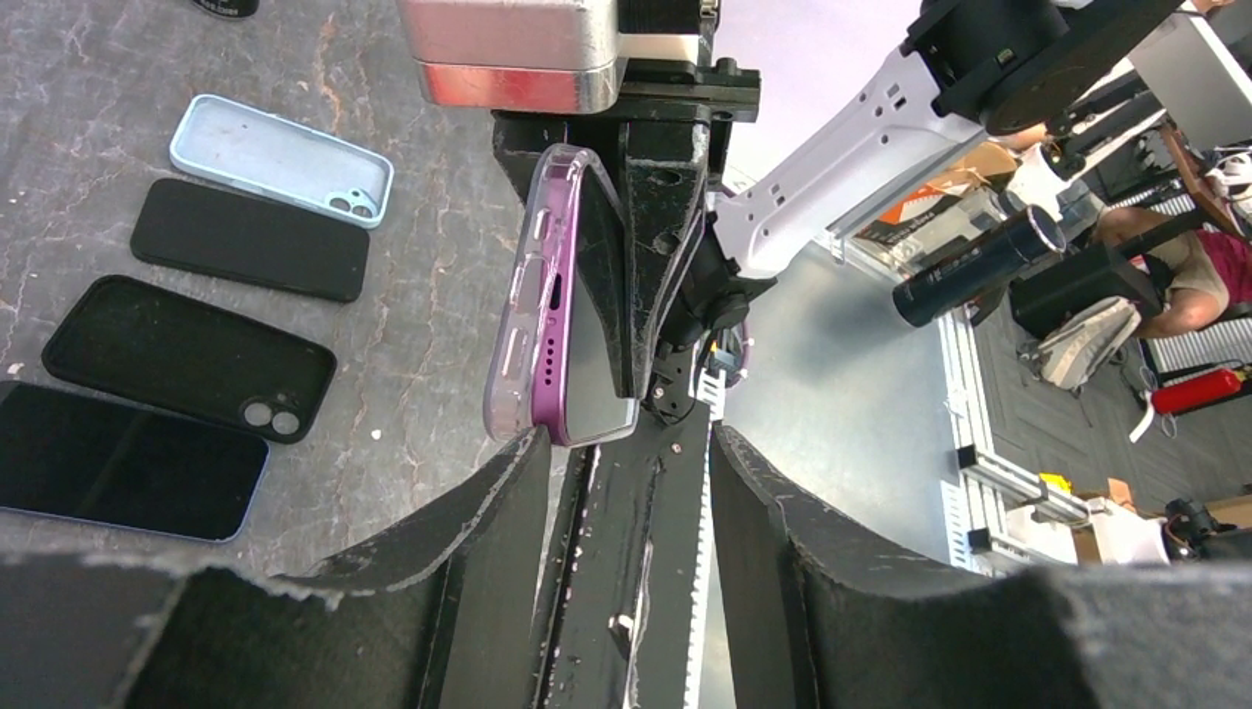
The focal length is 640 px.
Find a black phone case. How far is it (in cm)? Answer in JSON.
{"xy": [149, 346], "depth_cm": 40.8}
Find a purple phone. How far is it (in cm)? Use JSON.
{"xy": [549, 383], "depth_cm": 14.5}
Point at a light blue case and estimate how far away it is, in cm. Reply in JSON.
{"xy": [236, 146], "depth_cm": 49.6}
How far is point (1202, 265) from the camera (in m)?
2.828
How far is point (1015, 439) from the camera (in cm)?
253.0
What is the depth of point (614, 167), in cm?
18.9
